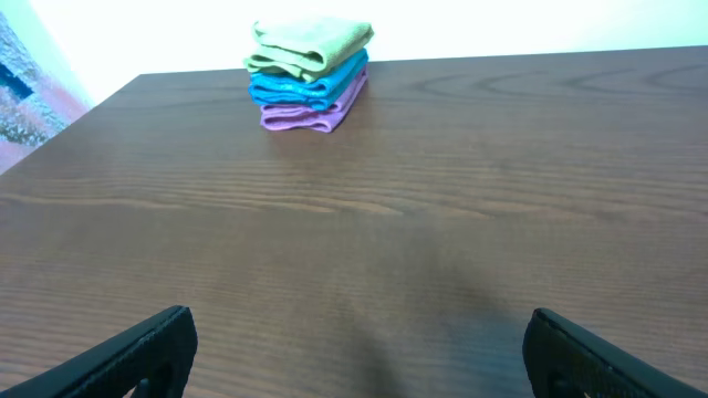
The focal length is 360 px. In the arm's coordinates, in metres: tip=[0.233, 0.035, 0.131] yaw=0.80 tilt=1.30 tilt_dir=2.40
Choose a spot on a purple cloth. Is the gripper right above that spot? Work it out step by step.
Purple cloth: at (281, 116)
Spot straight below the gripper: below the image
Offset right in the image ≈ -0.107 m
Offset up in the image ≈ 0.353 m
Image right, in the arm's axes = (cos(yaw), sin(yaw)) = (cos(0.80), sin(0.80)) = (0.697, 0.717)
Image up, in the arm's axes = (-sin(yaw), cos(yaw)) = (-0.717, 0.697)
Move = offset right * image right + offset up * image up = -0.107 * (0.697, 0.717) + 0.353 * (-0.717, 0.697) = (-0.328, 0.169) m
Goal = tip + move = (0.233, 0.035) + (-0.328, 0.169) = (-0.095, 0.204) m
Length of the move = sqrt((-0.328)^2 + 0.169^2) = 0.369 m
Lined up (within 0.02 m)? 0.369 >= 0.02, so no
